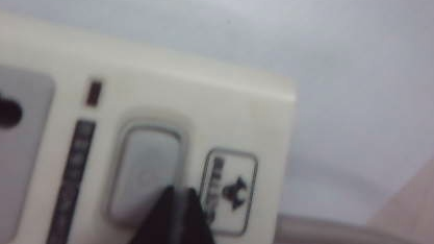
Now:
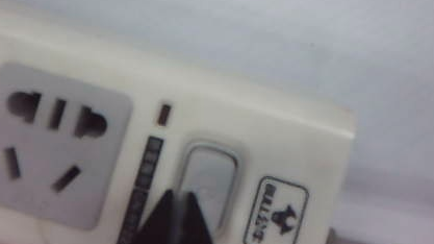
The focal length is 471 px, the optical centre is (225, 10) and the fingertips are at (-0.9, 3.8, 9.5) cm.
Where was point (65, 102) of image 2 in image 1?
out of view
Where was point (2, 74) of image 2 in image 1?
out of view
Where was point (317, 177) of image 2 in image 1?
[265, 144]
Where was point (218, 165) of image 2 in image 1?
[161, 144]
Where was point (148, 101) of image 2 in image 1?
[73, 80]
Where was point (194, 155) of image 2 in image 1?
[132, 137]
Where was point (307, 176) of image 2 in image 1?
[255, 144]
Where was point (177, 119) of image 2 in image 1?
[110, 97]
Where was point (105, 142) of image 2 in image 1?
[21, 133]
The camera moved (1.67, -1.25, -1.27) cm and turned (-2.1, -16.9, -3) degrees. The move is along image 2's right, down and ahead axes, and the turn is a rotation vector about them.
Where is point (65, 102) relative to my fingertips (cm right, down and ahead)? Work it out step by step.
Same point in image 1: out of view, so can't triangulate
Depth by eye ≈ 11.5 cm
Right of the camera = (x − centre x) × depth / focal length = (65 − 225) × 11.5 / 471 = -3.9 cm
Down from the camera = (y − centre y) × depth / focal length = (102 − 10) × 11.5 / 471 = 2.2 cm
From the fingertips = (right, down, depth) − fingertips = (-3.9, 2.2, 11.5) − (-0.9, 3.8, 9.5) = (-3.0, -1.6, 2.0) cm
Is that point where the fingertips would close? no
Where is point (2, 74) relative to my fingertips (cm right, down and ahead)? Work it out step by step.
Same point in image 1: out of view, so can't triangulate
Depth by eye ≈ 11.5 cm
Right of the camera = (x − centre x) × depth / focal length = (2 − 225) × 11.5 / 471 = -5.4 cm
Down from the camera = (y − centre y) × depth / focal length = (74 − 10) × 11.5 / 471 = 1.6 cm
From the fingertips = (right, down, depth) − fingertips = (-5.4, 1.6, 11.5) − (-0.9, 3.8, 9.5) = (-4.5, -2.2, 2.0) cm
Is that point where the fingertips would close? no
